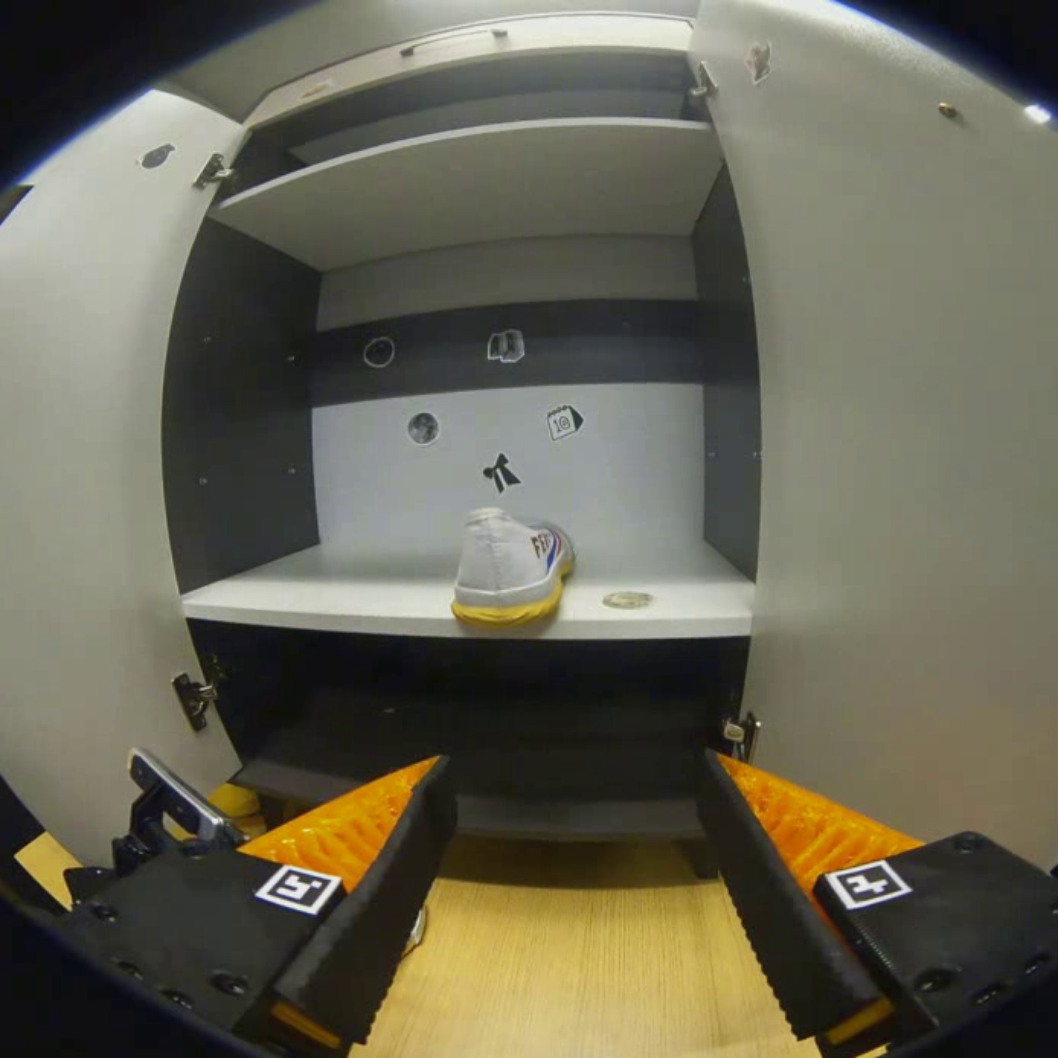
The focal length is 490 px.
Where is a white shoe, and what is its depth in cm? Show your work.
Location: (516, 558)
Edges: (461, 561), (563, 578)
Span in the image = sqrt((563 - 461)**2 + (578 - 561)**2) = 103 px
True span ~ 6.2 cm
Distance from the camera = focal length * true span / span in the image = 490 * 6.2 / 103 = 29.5 cm
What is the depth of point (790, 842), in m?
0.09
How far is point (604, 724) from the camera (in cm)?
47.1
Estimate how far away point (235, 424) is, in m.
0.39
